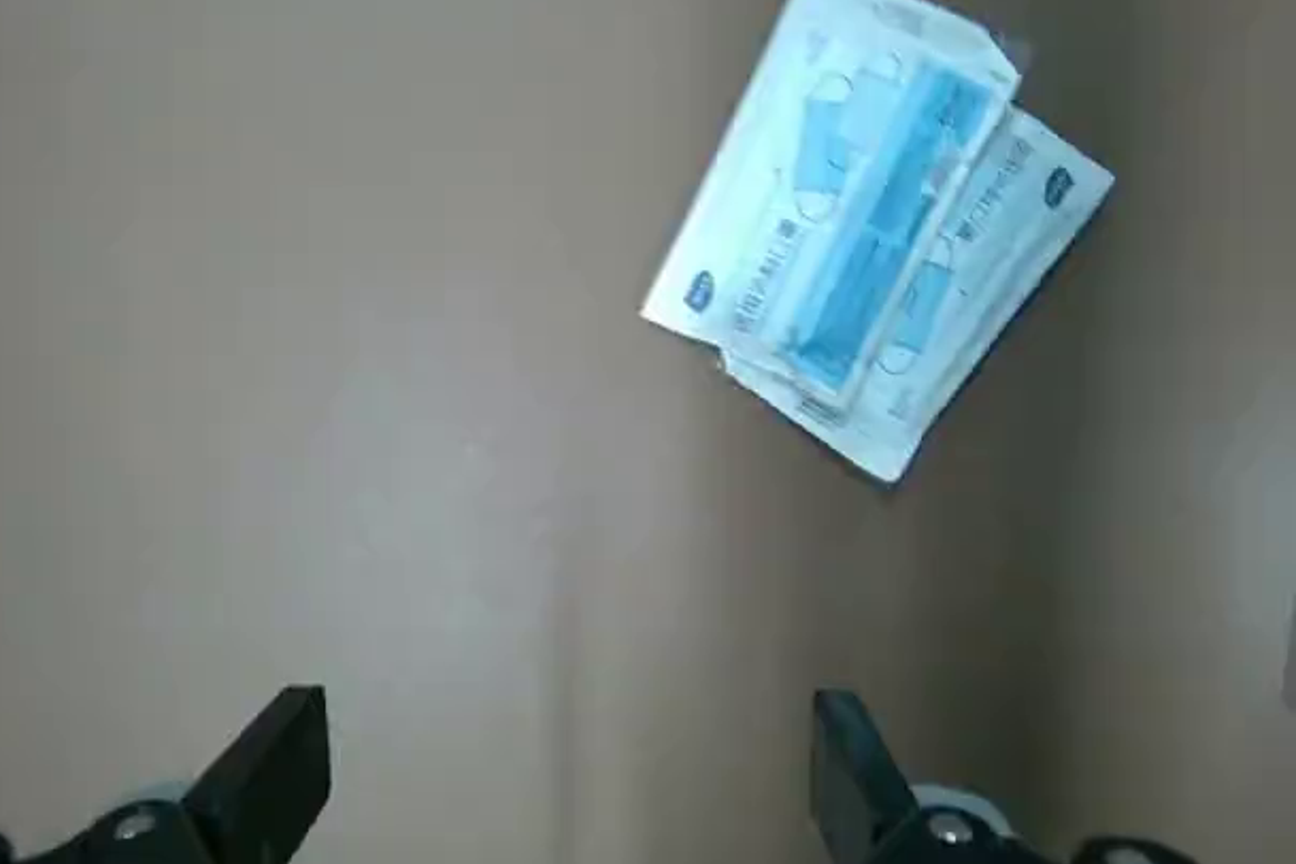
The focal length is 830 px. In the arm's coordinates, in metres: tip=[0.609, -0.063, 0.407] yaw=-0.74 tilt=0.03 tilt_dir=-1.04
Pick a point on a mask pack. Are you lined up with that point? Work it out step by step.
Mask pack: pixel (871, 305)
Where the gripper would land: (601, 429)
Error right in the image ≈ 0.171 m
Error up in the image ≈ 0.082 m
Image right, in the arm's axes = (cos(yaw), sin(yaw)) = (cos(-0.74), sin(-0.74)) = (0.738, -0.674)
Image up, in the arm's axes = (-sin(yaw), cos(yaw)) = (0.674, 0.738)
Move = error right × image right + error up × image up = 0.171 × (0.738, -0.674) + 0.082 × (0.674, 0.738) = (0.181, -0.055) m
Goal = tip + move = (0.609, -0.063) + (0.181, -0.055) = (0.790, -0.118) m
Distance to move = √(0.181² + (-0.055)²) = 0.189 m
Lined up (within 0.02 m)? 0.189 ≥ 0.02, so no
